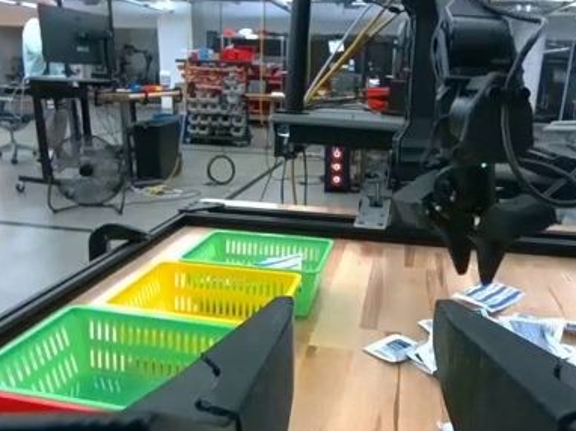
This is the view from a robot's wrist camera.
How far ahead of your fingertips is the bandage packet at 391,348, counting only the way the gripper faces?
approximately 30.4 centimetres
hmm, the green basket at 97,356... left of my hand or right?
left
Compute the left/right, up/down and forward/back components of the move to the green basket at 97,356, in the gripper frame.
left by 20.0 centimetres, down by 17.9 centimetres, forward by 24.9 centimetres
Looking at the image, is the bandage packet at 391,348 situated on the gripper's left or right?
right
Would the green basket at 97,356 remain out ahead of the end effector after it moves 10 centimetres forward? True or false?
true
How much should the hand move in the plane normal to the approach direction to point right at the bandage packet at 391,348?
right by 5.2 centimetres, down by 20.8 centimetres
